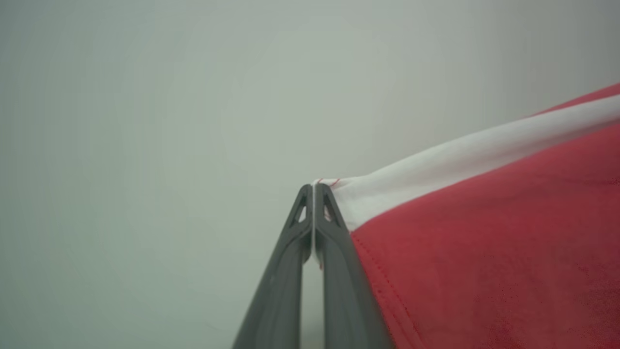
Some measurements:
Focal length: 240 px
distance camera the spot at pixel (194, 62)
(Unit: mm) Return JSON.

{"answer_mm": 398}

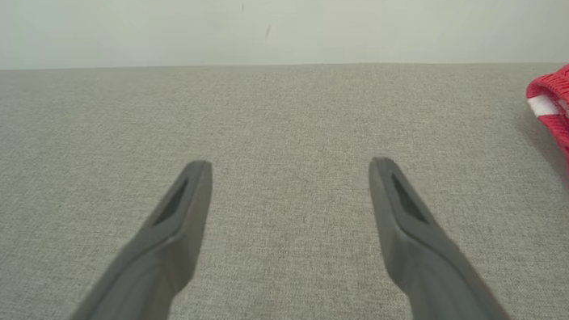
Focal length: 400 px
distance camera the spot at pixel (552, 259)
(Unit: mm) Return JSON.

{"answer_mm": 191}

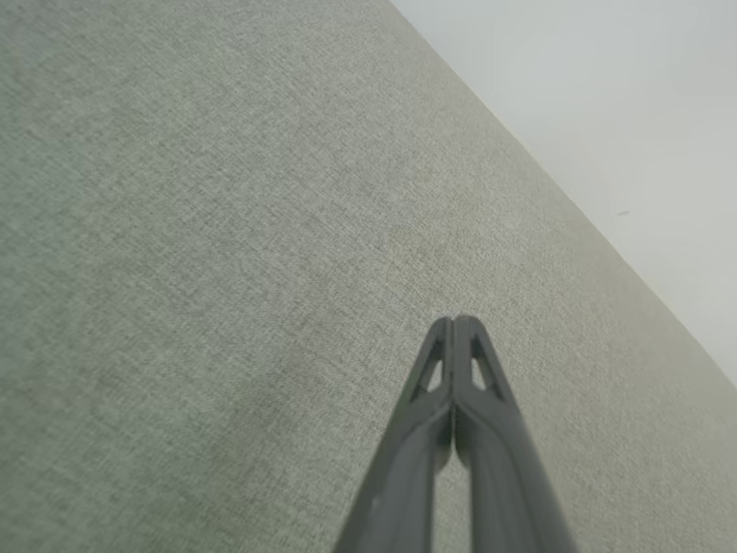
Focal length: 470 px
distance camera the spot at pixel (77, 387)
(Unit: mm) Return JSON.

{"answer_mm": 125}

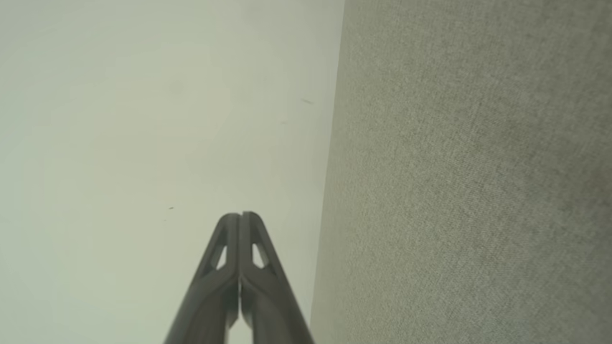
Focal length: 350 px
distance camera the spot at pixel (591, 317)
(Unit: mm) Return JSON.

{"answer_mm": 131}

